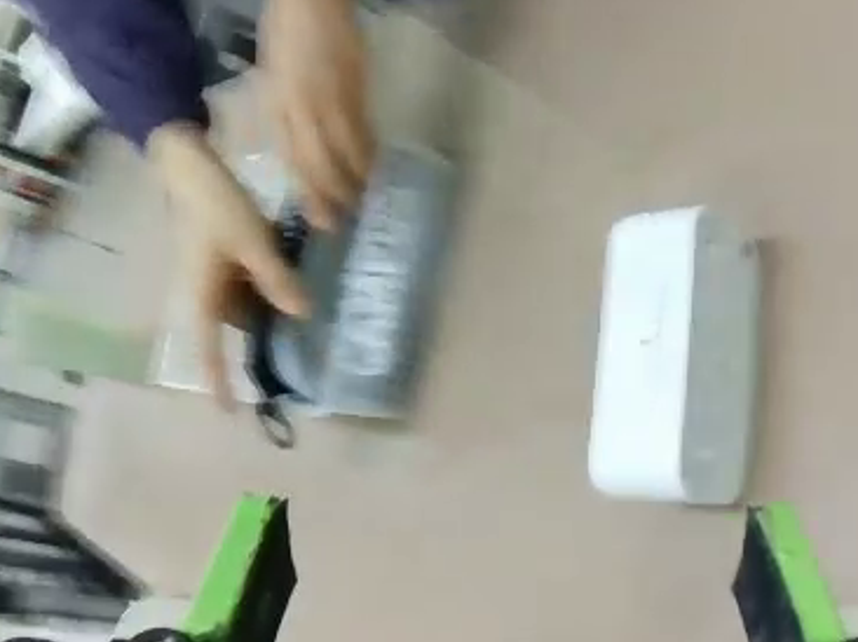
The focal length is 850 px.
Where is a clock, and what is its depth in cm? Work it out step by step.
Pixel: (673, 357)
Opposite edges: (667, 503), (688, 206)
Span in the image = √((688 - 667)² + (503 - 206)²) = 298 px
Real span ≈ 13.6 cm
Distance from the camera = focal length × real span / span in the image = 850 × 13.6 / 298 = 38.8 cm
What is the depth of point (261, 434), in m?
0.705
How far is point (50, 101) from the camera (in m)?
2.070
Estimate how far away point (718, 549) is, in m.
0.387
